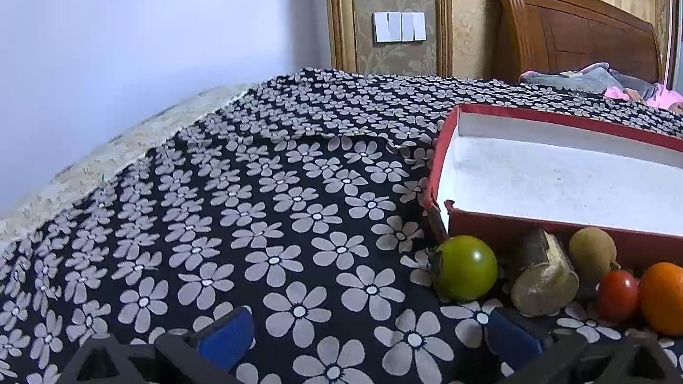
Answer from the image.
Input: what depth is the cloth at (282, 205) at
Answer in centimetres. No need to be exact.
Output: 26 cm
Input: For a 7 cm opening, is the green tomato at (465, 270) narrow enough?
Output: Yes
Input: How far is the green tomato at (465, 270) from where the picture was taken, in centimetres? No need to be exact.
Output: 16 cm
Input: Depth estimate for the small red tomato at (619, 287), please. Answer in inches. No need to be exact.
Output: 6 in
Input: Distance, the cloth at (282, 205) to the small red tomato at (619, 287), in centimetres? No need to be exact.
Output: 23 cm
